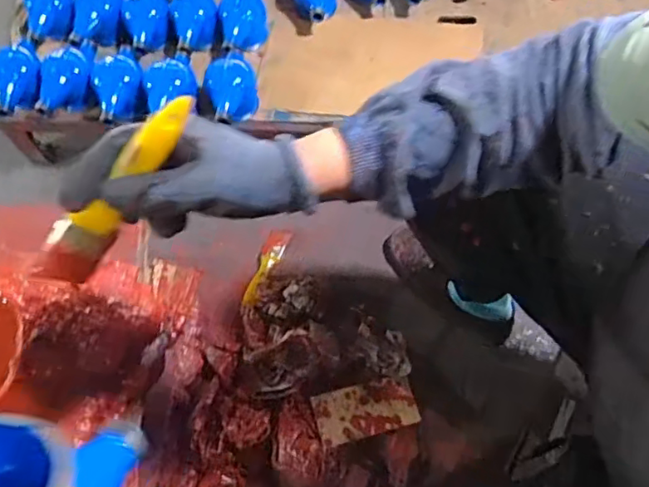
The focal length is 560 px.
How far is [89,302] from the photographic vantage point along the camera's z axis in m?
0.569

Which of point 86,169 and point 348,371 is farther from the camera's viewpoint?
point 348,371

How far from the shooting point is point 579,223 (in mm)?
532

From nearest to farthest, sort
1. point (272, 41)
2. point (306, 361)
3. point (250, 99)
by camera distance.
point (306, 361), point (250, 99), point (272, 41)

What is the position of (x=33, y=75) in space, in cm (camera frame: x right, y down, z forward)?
(-52.5, -30.4, 101.5)

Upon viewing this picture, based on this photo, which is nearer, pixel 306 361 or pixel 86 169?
pixel 86 169

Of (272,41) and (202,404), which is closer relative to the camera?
(202,404)

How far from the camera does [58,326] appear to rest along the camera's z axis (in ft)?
1.766

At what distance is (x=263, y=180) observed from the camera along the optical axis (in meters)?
0.371

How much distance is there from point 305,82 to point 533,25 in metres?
0.464

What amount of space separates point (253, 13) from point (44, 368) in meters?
0.791

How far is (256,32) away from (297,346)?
2.059 feet

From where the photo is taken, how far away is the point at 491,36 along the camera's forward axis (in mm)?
1116

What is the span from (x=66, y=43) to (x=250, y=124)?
0.419 meters

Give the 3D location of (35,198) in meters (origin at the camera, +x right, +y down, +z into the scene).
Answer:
(-0.597, -0.093, 1.160)

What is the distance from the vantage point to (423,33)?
112.6cm

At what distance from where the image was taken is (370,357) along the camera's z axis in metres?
0.888

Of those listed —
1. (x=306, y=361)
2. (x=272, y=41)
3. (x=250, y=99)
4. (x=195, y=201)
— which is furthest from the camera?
(x=272, y=41)

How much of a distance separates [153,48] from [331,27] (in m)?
0.350

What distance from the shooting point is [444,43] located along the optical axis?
112.3 cm

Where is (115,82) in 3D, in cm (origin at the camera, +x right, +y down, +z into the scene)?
(-36.2, -27.9, 97.5)

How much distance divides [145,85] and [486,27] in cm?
66.8

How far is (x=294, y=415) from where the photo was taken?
83.9cm
